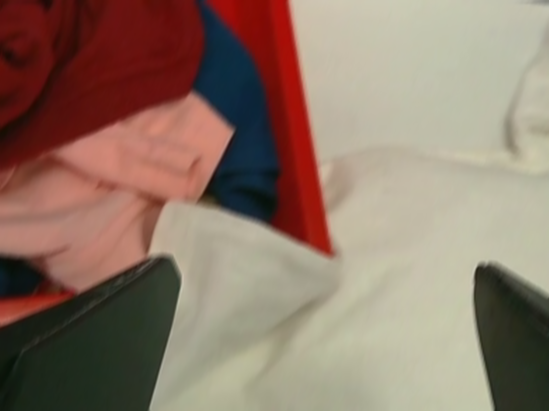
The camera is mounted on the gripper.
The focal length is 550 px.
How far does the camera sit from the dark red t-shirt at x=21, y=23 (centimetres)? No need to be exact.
26
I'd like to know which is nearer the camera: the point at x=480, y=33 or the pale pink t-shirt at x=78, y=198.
pale pink t-shirt at x=78, y=198
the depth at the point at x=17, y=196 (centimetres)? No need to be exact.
27
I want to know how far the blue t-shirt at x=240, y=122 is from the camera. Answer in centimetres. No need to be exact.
32
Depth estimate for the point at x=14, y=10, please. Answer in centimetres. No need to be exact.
26
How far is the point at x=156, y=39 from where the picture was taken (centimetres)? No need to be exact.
30
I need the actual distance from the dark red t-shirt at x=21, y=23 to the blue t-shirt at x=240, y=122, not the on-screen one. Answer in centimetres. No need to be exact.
12
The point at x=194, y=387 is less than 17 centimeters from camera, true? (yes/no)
No.
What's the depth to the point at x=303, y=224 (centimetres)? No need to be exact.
30
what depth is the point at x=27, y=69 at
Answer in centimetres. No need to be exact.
26
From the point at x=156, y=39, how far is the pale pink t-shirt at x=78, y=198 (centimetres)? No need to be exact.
10
